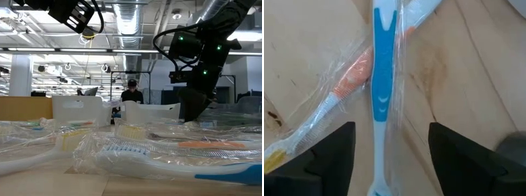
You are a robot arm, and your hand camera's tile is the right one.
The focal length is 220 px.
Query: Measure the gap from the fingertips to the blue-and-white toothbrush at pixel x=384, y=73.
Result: 31 mm.
